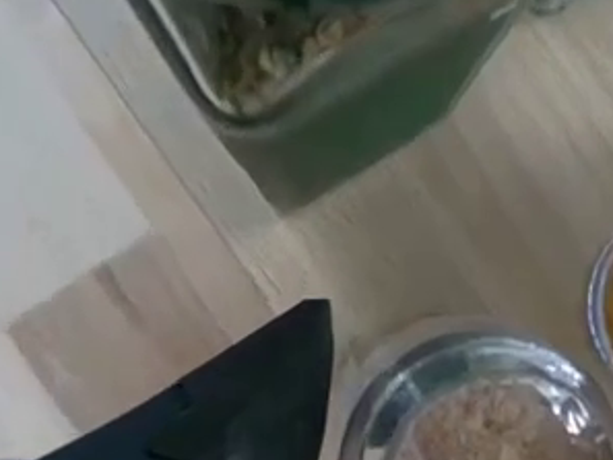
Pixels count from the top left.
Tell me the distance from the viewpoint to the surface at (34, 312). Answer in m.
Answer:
The camera is 0.185m from the surface at (34, 312).
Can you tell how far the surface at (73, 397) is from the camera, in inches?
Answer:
Roughly 7.2in from the viewpoint.
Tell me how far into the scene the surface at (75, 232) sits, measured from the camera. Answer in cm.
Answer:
It's roughly 18.6cm from the lens.
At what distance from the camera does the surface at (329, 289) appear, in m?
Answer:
Estimated at 0.183m.
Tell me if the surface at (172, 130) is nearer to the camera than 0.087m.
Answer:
no
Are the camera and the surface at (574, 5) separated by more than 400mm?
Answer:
no
